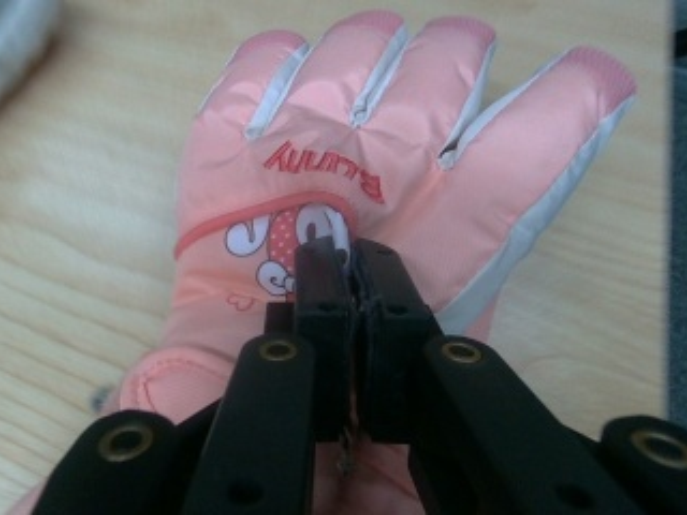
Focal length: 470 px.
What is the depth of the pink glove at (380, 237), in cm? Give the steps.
Real size ≈ 9.8 cm
Endpoints: (179, 178), (505, 274)
Size in the image = √((505 - 179)² + (274 - 178)²) = 340 px
Distance from the camera = focal length · real size / size in the image = 470 · 9.8 / 340 = 13.5 cm
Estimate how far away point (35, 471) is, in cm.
12.7
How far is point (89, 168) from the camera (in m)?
0.164
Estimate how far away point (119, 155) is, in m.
0.167
